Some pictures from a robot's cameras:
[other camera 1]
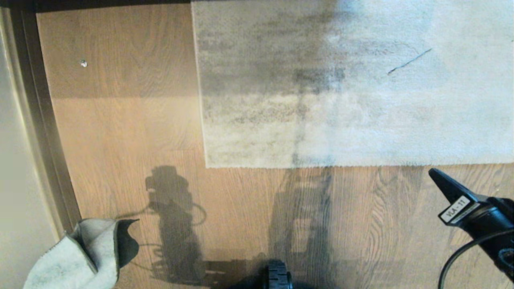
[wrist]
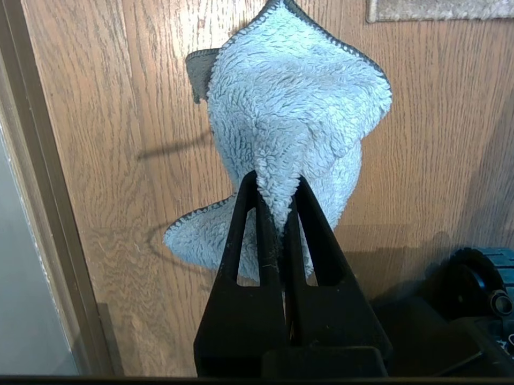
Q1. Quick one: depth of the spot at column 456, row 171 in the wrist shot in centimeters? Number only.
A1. 49.4

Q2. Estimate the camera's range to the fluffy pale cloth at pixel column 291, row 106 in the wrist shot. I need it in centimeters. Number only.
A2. 12.2

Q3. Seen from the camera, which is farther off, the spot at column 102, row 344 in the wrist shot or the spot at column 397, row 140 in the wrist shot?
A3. spot at column 102, row 344 in the wrist shot

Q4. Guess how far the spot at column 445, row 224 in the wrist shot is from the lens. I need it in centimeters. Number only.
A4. 52.6

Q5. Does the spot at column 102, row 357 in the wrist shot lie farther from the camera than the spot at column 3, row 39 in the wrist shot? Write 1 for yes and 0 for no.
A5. 1

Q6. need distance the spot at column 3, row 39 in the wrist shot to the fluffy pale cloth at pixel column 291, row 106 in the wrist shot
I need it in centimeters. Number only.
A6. 39.0

